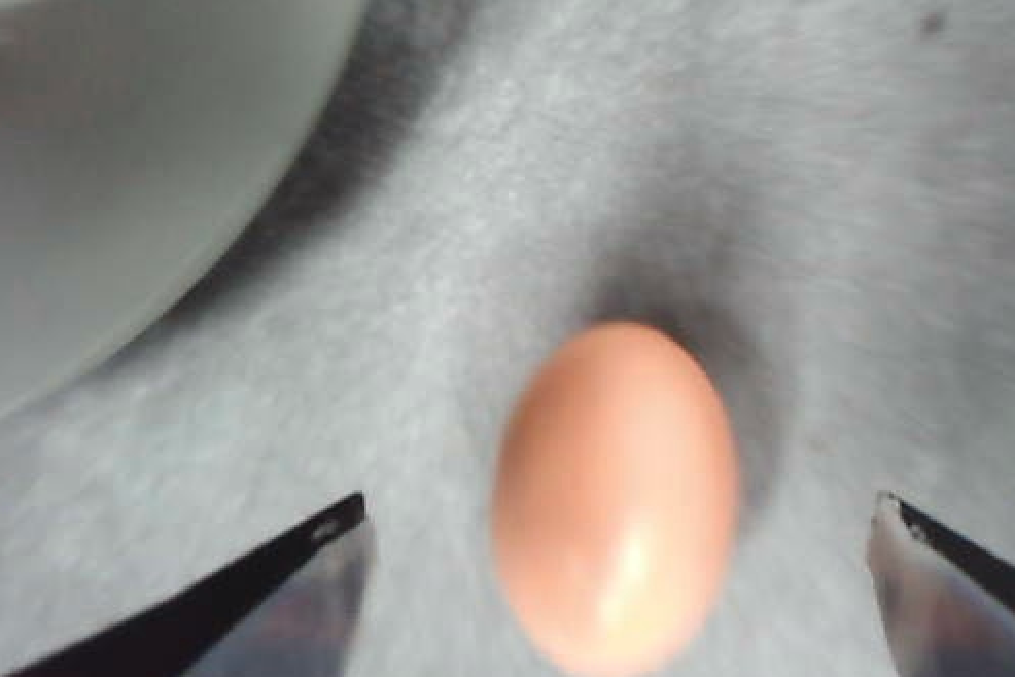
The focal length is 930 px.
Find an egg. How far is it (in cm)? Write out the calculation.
Position in the image: (616, 499)
Opposite edges: (494, 484), (738, 521)
Apparent size = √((738 − 494)² + (521 − 484)²) = 247 px
Physical size ≈ 4.3 cm
Depth = focal length × physical size / apparent size = 930 × 4.3 / 247 = 16.2 cm
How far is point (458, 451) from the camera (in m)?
0.190
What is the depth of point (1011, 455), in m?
0.179
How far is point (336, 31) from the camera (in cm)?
16.1
